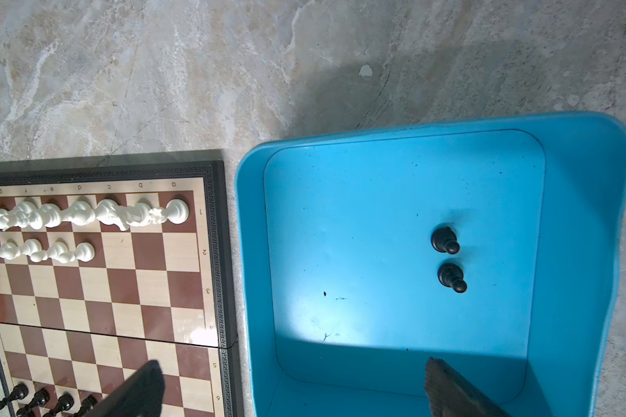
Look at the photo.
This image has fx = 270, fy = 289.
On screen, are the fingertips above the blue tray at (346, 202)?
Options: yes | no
no
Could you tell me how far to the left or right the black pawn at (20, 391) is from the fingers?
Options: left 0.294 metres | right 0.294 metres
left 0.294 metres
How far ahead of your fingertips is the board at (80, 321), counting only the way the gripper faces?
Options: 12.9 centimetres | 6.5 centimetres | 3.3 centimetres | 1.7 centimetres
12.9 centimetres
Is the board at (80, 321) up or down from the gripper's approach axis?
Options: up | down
down
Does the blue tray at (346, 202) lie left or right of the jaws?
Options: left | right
right
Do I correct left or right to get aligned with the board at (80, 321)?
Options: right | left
left
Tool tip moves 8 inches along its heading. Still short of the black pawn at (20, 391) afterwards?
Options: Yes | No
No
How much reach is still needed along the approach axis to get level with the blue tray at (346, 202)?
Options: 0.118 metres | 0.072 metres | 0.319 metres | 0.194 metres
0.118 metres
